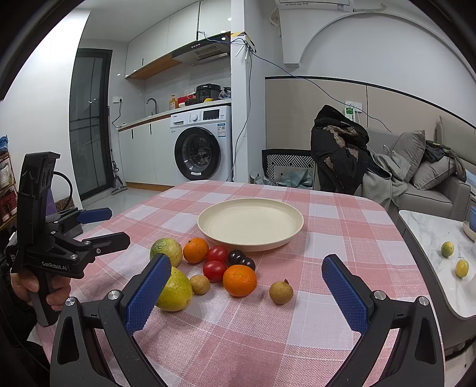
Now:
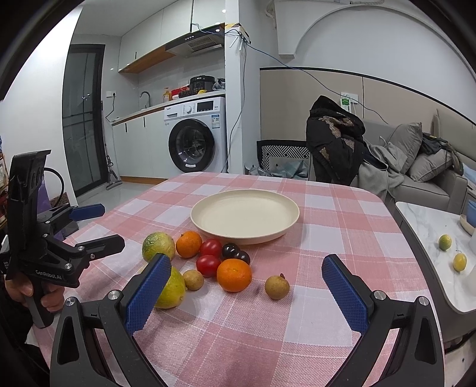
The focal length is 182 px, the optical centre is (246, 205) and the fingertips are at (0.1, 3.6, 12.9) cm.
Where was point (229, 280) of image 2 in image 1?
[235, 285]
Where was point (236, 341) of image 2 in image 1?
[241, 343]
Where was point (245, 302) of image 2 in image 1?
[250, 306]
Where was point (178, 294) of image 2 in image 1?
[185, 297]
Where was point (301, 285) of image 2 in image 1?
[305, 291]
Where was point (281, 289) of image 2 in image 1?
[285, 294]
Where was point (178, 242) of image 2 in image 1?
[185, 248]
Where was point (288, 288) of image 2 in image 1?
[292, 293]
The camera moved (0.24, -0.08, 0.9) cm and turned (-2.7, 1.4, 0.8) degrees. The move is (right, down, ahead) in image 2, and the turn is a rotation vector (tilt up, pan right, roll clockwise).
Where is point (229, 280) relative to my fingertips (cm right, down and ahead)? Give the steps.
In image 1: (235, 285)
Lens distortion: small
With the camera's turn undone = (235, 285) rotated by (2.7, -1.4, -0.8) degrees = (232, 275)
Disparity in y = 275 - 280 = -5 px, too small to triangulate
Depth ≈ 18.1 cm
Right of the camera ≈ -1.8 cm
Down from the camera ≈ 7.9 cm
Offset = (right, down, depth) - fingertips = (-1.8, 7.9, 18.1) - (0.1, 3.6, 12.9) = (-1.9, 4.3, 5.2) cm
Would the fingertips close on that exact spot? no
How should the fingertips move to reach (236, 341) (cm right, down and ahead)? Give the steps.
In image 1: (241, 343)
Lens distortion: too large to triangulate
Depth ≈ 13.7 cm
Right of the camera ≈ -0.9 cm
Down from the camera ≈ 12.8 cm
Offset = (right, down, depth) - fingertips = (-0.9, 12.8, 13.7) - (0.1, 3.6, 12.9) = (-1.0, 9.2, 0.8) cm
Would the fingertips close on that exact spot? no
